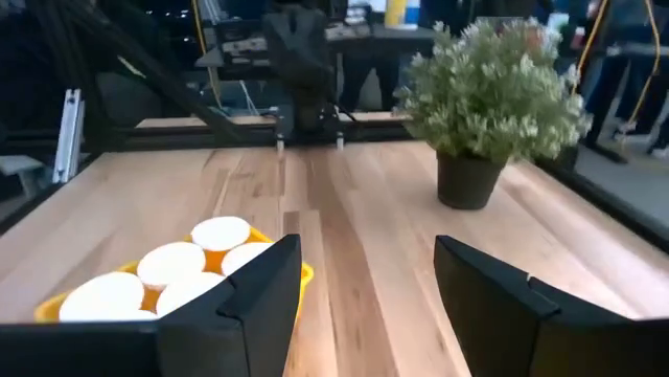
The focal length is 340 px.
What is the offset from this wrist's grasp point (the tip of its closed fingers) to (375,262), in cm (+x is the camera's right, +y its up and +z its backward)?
(2.5, -5.6, -24.1)

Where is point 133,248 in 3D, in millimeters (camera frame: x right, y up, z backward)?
(-223, -63, -362)

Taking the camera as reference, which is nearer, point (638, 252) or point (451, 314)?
point (451, 314)

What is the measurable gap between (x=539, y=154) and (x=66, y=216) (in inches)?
21.56

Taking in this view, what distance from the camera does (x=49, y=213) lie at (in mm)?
421

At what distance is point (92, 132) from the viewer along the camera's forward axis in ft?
1.851

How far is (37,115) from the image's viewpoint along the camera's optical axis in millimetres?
591

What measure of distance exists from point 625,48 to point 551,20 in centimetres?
62.2

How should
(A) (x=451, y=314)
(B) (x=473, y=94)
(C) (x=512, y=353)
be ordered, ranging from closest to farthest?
(C) (x=512, y=353), (A) (x=451, y=314), (B) (x=473, y=94)

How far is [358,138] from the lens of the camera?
0.634m

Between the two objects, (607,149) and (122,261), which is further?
(607,149)

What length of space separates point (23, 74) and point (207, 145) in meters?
0.324

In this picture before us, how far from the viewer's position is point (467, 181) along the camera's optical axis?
0.406m

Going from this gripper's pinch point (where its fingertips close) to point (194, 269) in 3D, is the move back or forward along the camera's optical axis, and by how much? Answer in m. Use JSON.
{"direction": "forward", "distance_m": 0.132}

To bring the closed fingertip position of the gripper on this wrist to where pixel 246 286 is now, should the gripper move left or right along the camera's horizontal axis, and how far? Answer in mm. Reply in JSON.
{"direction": "left", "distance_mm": 30}

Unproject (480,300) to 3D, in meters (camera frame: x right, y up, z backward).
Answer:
(0.032, -0.025, -0.078)

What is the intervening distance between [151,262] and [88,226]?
0.224 m

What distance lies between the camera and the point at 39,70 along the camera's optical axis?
0.560 meters

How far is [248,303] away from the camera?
0.064 meters

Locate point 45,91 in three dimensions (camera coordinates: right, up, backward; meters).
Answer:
(-0.504, 0.166, -0.574)

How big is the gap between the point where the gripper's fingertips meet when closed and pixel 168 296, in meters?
0.169

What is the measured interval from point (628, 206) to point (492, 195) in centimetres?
15.7

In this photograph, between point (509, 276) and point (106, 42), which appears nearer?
point (509, 276)

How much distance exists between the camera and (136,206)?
436 mm

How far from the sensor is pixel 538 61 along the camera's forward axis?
0.331 metres

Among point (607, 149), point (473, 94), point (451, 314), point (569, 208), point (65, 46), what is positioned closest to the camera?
point (451, 314)

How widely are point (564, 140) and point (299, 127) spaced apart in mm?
408
